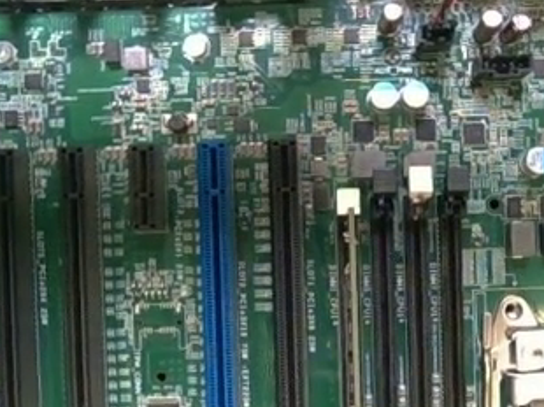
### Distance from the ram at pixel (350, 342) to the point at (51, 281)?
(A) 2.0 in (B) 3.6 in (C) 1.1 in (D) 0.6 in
B

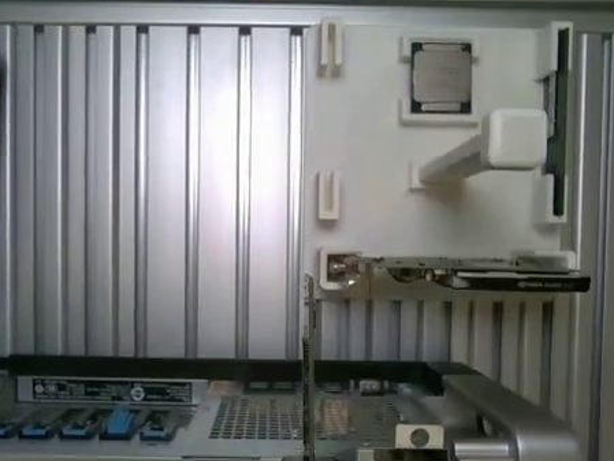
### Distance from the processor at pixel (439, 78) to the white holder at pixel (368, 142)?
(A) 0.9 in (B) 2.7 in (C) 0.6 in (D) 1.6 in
B

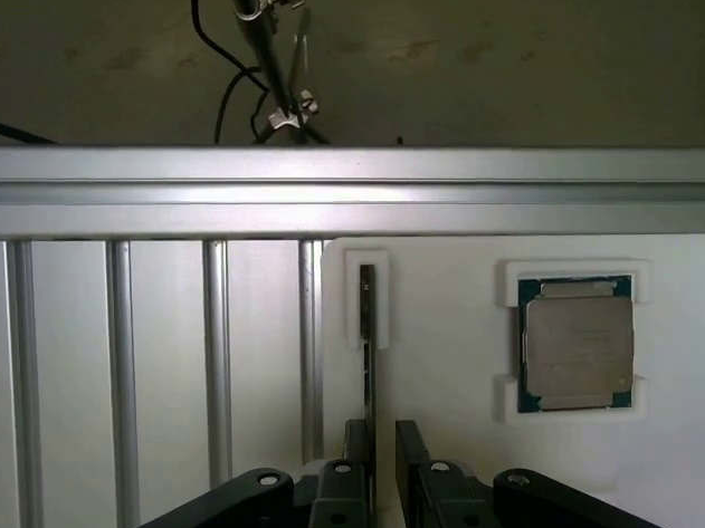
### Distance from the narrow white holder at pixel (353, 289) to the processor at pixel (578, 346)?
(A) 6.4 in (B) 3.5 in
B

